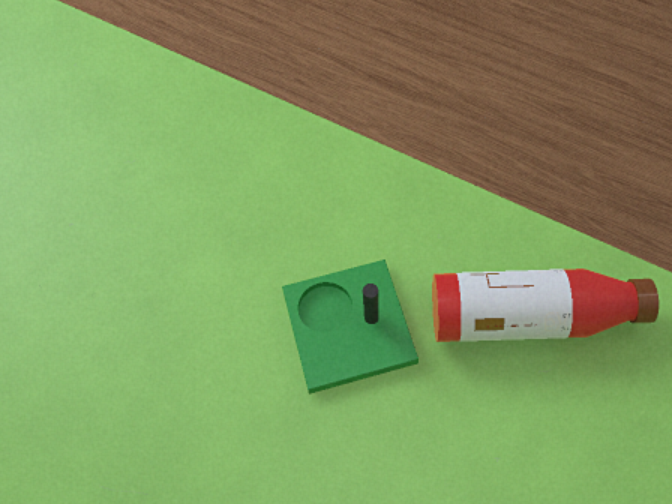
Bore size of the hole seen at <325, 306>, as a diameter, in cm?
3.9 centimeters.
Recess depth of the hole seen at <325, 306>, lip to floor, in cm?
0.7 centimeters.
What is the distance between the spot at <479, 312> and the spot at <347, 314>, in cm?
9.8 centimeters.
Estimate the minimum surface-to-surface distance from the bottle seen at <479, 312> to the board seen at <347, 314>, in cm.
1.5 centimeters.
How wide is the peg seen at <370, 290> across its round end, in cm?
1.0 centimeters.
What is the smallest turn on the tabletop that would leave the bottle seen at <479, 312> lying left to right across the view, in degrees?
0 deg.
